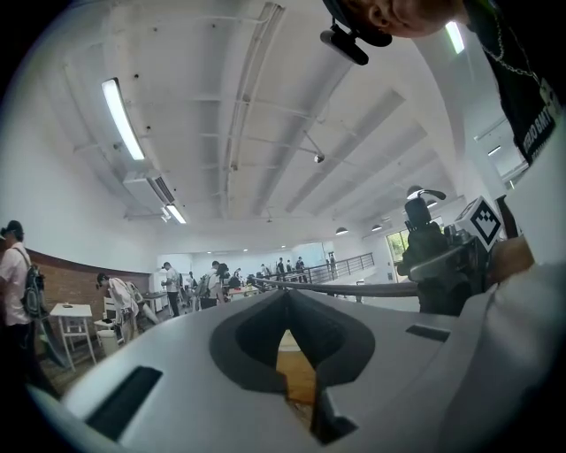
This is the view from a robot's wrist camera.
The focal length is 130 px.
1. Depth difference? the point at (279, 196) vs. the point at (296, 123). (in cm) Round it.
It's 226 centimeters farther away.
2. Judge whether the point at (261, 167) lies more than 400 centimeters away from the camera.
no
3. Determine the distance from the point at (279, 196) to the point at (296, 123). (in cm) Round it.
approx 242 centimeters
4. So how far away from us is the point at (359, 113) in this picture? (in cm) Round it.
Approximately 178 centimeters.
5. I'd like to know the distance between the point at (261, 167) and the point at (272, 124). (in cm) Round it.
It's about 103 centimeters.
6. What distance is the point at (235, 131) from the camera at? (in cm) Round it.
168 centimeters, roughly.
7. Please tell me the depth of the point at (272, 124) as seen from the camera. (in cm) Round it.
183 centimeters or so.
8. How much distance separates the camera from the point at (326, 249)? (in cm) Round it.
Roughly 537 centimeters from the viewpoint.
